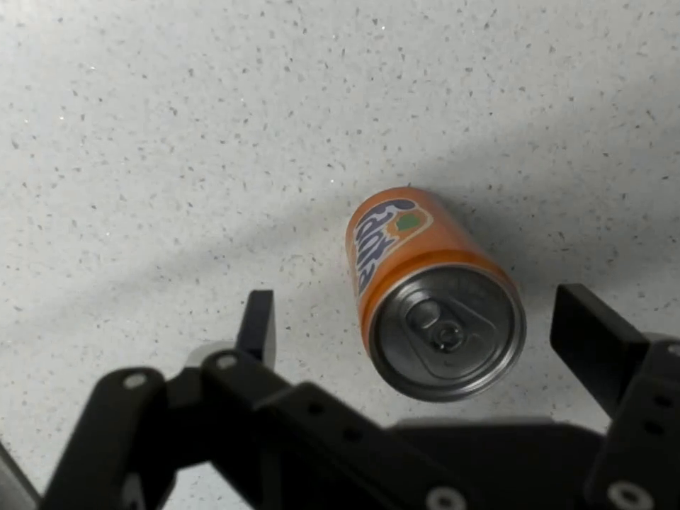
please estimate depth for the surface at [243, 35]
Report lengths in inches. About 9.3 inches.
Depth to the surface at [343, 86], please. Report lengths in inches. About 9.7 inches.
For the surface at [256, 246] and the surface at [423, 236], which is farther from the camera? The surface at [256, 246].
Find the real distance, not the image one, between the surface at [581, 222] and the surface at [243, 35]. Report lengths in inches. About 7.7 inches.
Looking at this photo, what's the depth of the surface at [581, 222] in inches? About 11.0 inches.
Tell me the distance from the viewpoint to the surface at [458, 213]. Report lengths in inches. About 10.7 inches.
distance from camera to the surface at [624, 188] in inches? About 10.7 inches.
